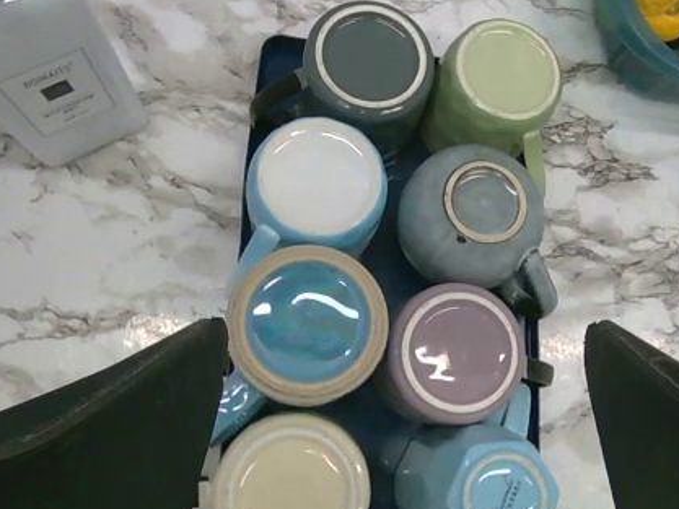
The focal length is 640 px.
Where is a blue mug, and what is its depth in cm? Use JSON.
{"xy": [316, 174], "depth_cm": 37.4}
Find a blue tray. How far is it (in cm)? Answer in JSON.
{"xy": [363, 413], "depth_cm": 43.5}
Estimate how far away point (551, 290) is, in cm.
42.0
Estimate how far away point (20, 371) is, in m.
0.40
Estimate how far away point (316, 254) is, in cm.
34.0
